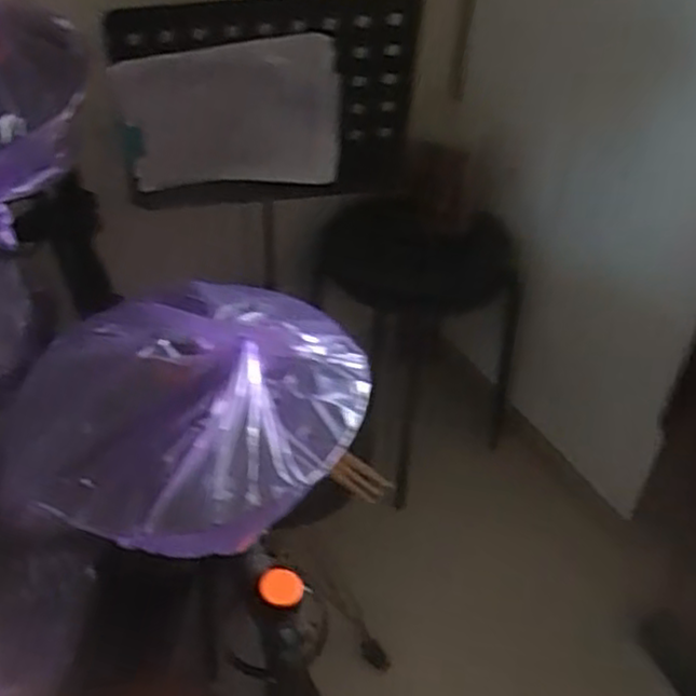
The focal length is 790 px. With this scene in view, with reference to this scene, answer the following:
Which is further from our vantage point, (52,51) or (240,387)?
(52,51)

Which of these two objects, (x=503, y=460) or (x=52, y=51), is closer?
(x=52, y=51)

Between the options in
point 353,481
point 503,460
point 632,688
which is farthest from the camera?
point 503,460

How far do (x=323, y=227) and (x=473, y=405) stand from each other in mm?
580

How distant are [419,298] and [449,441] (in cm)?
45.1

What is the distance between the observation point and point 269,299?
74.6cm

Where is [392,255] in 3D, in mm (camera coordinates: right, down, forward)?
(63, -142, 1207)

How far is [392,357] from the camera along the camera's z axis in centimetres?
163.1

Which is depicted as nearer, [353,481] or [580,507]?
[353,481]

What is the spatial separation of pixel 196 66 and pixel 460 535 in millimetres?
1008

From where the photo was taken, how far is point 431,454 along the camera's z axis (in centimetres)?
160.8

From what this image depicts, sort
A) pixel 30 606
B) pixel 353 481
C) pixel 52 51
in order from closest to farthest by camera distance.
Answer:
pixel 52 51 < pixel 30 606 < pixel 353 481

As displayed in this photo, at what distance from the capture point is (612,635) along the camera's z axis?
4.750 feet

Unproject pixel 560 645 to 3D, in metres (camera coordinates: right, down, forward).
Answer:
(0.360, 0.514, 1.475)

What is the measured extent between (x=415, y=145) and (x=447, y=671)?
3.113 ft

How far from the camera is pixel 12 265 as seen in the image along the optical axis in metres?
0.985

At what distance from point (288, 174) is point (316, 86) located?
16.6 centimetres

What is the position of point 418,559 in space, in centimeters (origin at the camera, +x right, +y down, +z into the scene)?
(12.7, 40.2, 157.5)

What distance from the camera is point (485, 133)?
1.392 meters

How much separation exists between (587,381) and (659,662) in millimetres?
465

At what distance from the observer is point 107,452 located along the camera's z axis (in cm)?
59.3

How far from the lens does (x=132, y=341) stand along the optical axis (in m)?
0.667

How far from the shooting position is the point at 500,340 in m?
1.552
